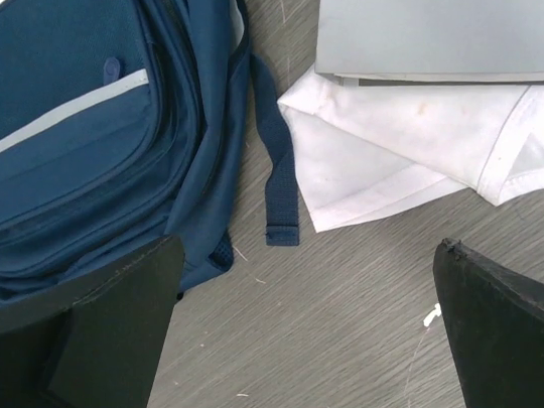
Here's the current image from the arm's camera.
Along the approach vector, what's the offset from the TCP to the bag @ x=71, y=110 in centimetres? Answer in JSON.
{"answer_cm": 14}
The bag @ x=71, y=110, left of the hand or right of it? Answer in JSON.
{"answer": "left"}
